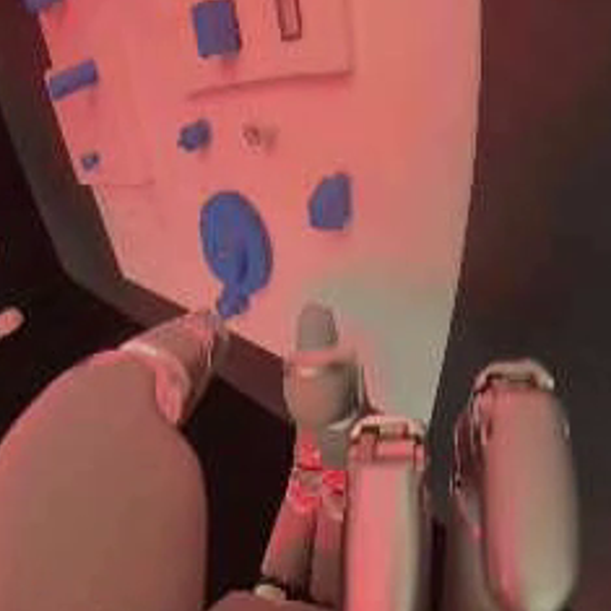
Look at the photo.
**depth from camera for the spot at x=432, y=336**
18 cm

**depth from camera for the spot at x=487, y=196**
14 cm

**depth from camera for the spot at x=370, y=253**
19 cm

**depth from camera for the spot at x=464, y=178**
14 cm

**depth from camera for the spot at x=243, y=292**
25 cm

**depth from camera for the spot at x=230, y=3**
15 cm

